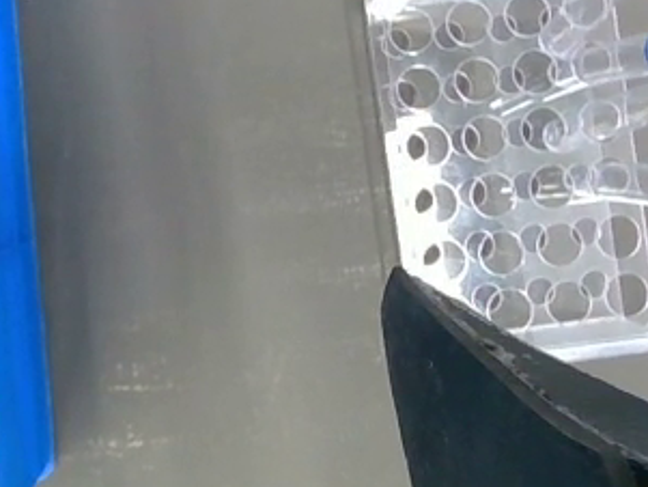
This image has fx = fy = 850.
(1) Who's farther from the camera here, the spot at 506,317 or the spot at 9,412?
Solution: The spot at 506,317
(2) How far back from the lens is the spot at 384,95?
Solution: 31.3 cm
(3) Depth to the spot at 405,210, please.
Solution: 31.6 cm
